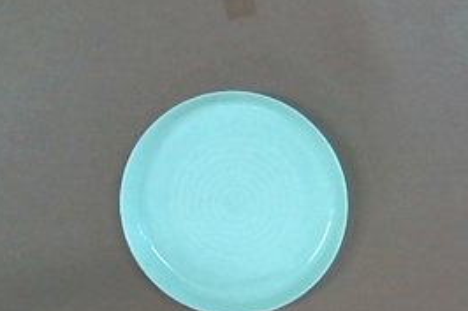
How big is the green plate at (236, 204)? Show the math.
Physical size ≈ 18.9 cm
Edge pixels: (152, 123), (314, 284)
Apparent size = √((314 − 152)² + (284 − 123)²) = 228 px
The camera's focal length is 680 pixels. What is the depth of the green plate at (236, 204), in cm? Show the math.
Distance from the camera = focal length × physical size / apparent size = 680 × 18.9 / 228 = 56.4 cm
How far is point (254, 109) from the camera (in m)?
0.556
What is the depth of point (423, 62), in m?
0.552
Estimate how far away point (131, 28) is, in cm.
54.9
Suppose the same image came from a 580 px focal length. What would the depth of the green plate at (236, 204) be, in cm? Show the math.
Distance from the camera = focal length × physical size / apparent size = 580 × 18.9 / 228 = 48.1 cm
